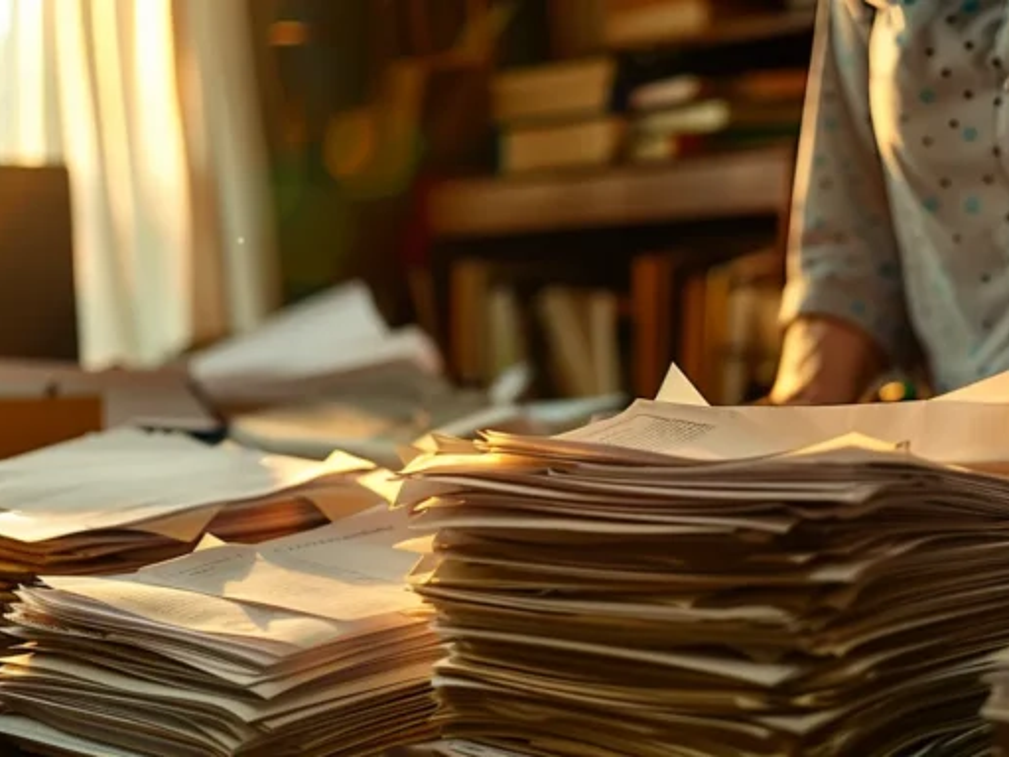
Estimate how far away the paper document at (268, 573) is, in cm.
79.8
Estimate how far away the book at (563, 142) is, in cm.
301.0
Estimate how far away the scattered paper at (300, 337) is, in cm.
201.8
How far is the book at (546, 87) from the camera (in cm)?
302.5
